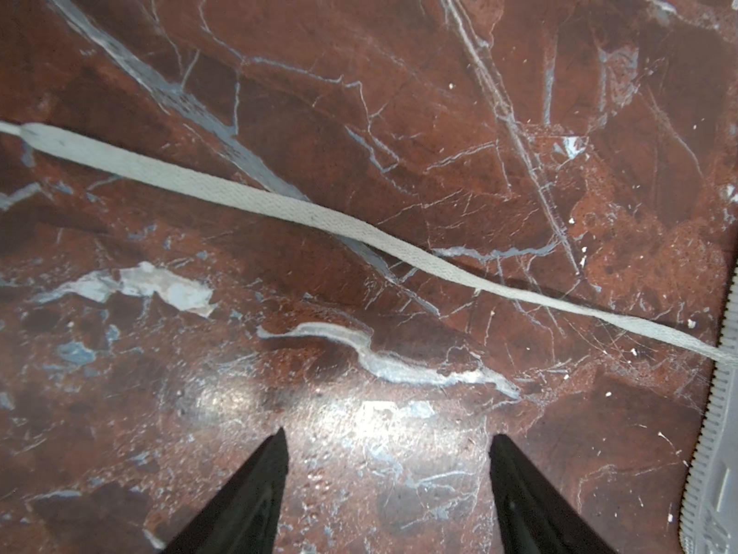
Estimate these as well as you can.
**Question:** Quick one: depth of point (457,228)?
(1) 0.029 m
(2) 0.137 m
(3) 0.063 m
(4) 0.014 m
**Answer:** (2)

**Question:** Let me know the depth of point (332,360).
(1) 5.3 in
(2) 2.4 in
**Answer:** (1)

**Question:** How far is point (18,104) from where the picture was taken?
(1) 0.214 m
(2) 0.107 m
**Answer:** (2)

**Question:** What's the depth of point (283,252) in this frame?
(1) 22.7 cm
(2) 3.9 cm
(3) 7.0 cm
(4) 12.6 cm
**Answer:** (4)

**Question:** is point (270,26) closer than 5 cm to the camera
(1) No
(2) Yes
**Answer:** (1)

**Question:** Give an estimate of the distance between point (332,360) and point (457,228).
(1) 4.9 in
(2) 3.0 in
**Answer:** (2)

